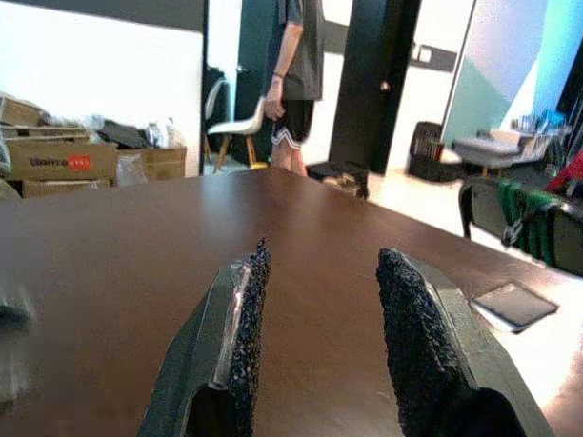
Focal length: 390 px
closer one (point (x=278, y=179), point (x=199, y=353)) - point (x=199, y=353)
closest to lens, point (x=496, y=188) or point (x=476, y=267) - point (x=476, y=267)
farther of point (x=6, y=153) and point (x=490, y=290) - point (x=6, y=153)
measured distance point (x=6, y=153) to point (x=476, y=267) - 148.3 centimetres
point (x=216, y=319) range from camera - 8.0 centimetres
